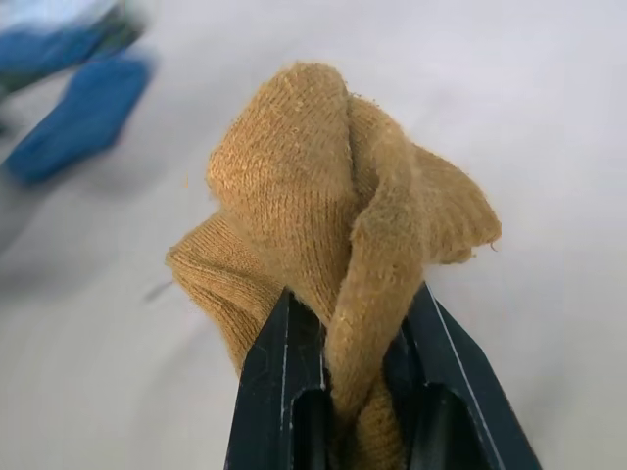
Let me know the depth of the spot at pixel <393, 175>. 0.072 m
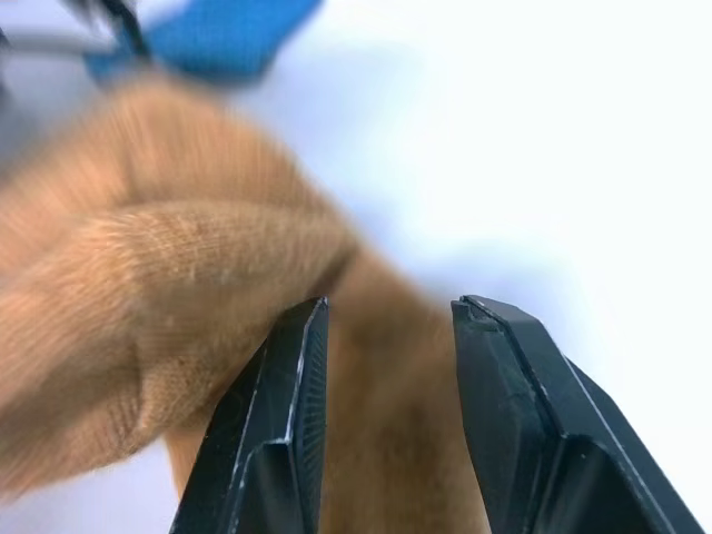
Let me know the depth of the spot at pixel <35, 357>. 0.056 m
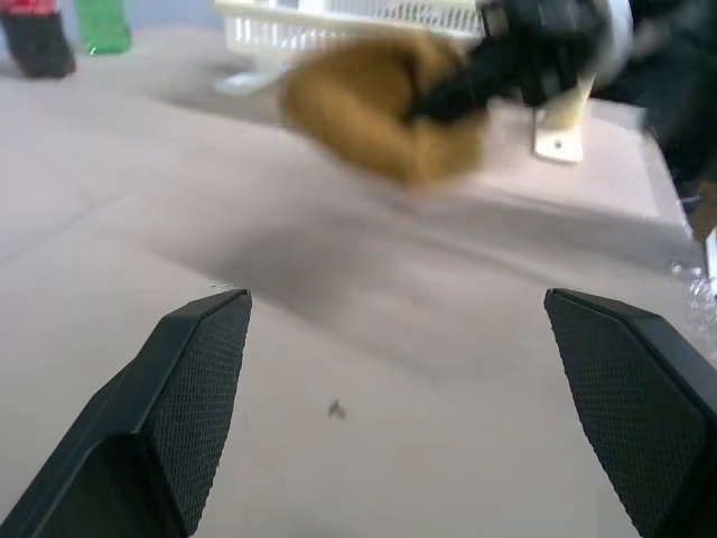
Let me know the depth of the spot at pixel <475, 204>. 0.338 m
